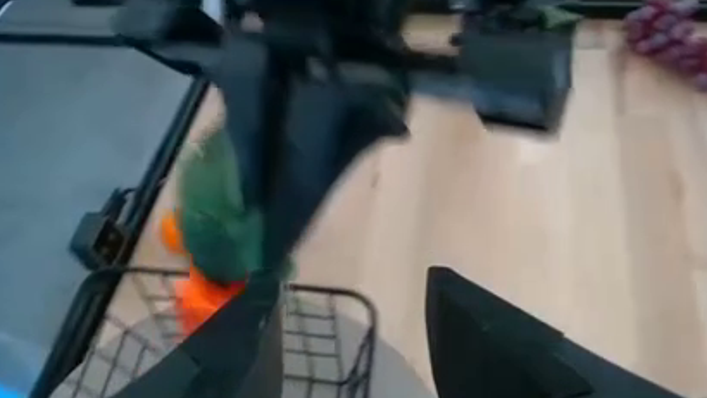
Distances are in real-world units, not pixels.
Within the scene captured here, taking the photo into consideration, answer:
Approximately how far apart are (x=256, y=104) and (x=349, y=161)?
0.044m

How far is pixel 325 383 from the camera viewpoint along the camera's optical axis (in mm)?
471

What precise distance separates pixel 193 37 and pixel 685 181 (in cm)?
51.6

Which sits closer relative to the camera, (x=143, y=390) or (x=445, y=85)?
(x=143, y=390)

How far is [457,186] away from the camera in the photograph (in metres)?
0.590

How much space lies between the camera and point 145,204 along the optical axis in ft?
1.962

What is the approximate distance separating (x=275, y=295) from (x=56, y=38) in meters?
2.429

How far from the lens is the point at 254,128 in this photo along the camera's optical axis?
0.213 m

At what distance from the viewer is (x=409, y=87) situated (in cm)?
21.4

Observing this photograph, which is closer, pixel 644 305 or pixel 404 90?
pixel 404 90

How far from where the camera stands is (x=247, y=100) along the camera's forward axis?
0.213m

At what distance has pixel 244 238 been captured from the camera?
22.0 centimetres

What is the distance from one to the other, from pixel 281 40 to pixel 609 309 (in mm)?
411

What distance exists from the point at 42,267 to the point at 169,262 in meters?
1.103

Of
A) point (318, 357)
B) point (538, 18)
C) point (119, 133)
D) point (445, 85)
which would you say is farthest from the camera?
point (119, 133)

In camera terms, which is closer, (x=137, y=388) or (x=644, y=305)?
(x=137, y=388)

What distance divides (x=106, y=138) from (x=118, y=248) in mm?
1335

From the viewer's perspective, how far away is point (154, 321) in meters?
0.517

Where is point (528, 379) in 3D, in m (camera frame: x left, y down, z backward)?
(-0.021, 0.022, -0.068)

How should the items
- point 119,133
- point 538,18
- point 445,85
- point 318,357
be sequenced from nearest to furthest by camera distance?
point 445,85, point 318,357, point 538,18, point 119,133

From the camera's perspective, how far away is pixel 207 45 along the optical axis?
24.8 cm

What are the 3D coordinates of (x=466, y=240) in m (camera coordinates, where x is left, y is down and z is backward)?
(-0.107, 0.040, -0.550)

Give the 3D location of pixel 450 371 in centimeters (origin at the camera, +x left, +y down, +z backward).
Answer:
(-1.6, 2.8, -9.2)
